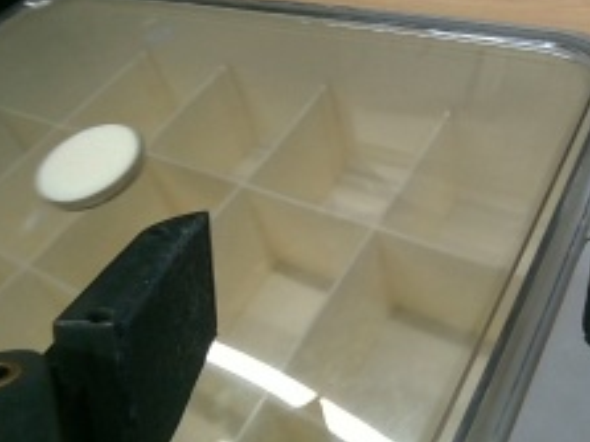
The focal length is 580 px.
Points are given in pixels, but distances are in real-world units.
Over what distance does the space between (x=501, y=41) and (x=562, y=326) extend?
102 mm

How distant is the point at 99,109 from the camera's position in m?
0.289

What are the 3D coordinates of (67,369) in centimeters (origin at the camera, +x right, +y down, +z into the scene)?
(-2.6, 1.7, 7.0)

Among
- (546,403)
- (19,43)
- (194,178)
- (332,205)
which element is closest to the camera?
(546,403)

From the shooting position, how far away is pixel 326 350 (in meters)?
0.181

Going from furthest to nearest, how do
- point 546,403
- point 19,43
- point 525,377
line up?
point 19,43
point 546,403
point 525,377

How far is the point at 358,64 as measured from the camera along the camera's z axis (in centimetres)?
22.8

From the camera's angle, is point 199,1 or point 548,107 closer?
point 548,107

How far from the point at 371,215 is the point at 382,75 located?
0.204 feet

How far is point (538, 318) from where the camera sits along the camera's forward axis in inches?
4.86

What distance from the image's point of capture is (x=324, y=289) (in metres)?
0.232

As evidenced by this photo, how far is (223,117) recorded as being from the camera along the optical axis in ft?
0.916

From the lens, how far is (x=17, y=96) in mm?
318

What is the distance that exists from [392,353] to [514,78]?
0.106m

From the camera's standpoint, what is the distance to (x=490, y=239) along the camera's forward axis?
0.224 m

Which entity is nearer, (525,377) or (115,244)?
(525,377)

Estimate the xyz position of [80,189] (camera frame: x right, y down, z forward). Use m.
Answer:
(-0.065, -0.010, 0.184)

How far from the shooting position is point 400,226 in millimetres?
201

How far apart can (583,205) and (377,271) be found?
2.90 inches

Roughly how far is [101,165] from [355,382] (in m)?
0.112

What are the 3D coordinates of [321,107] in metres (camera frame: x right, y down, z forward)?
(0.012, -0.048, 0.244)

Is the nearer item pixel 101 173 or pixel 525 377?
pixel 525 377

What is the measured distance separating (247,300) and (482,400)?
136 millimetres
